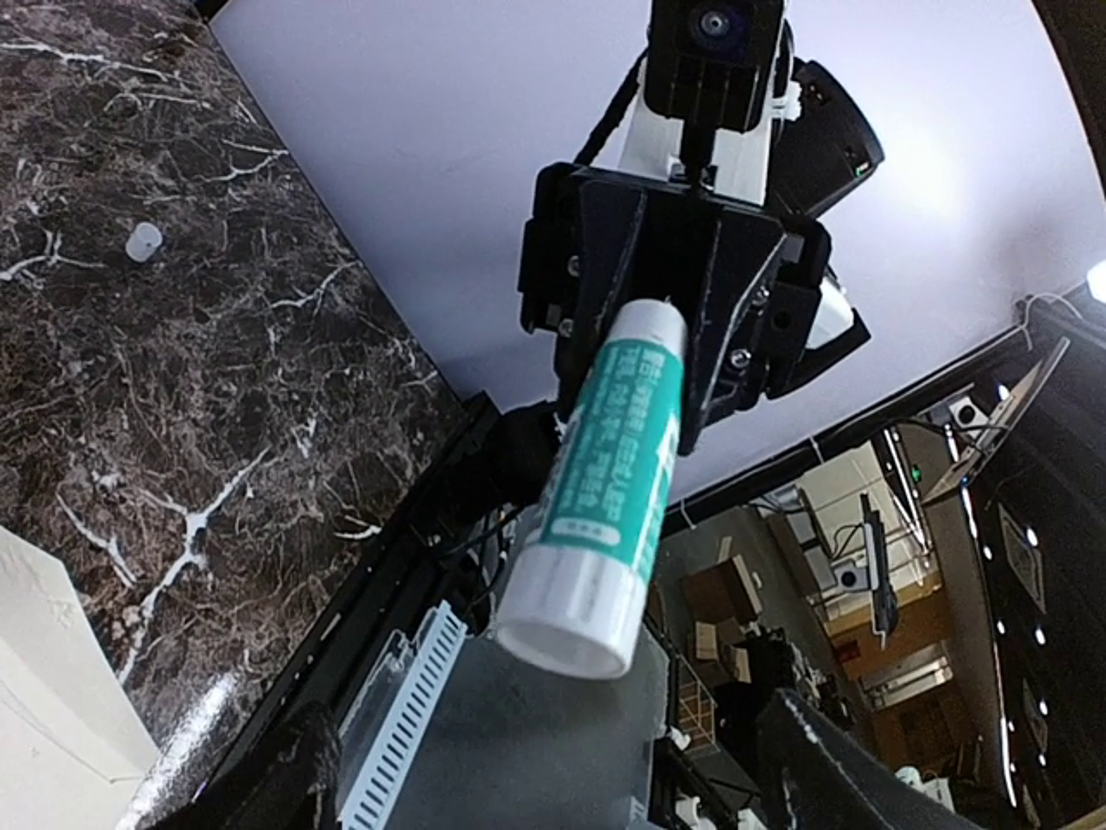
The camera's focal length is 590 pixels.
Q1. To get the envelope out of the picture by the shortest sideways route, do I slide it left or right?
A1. Left.

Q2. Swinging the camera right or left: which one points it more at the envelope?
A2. Left.

